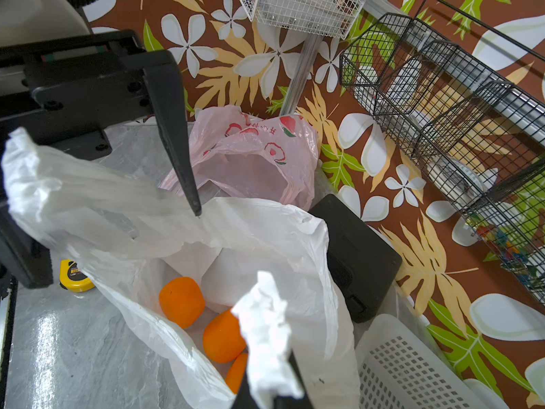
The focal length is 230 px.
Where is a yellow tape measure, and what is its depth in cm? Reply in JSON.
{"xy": [75, 281], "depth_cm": 36.9}
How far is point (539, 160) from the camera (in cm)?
35.2
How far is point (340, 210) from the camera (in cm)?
57.6
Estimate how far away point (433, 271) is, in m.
0.525
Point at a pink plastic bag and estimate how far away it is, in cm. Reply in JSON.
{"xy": [228, 153], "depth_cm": 50.7}
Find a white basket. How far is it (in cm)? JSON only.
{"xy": [326, 17], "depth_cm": 51.4}
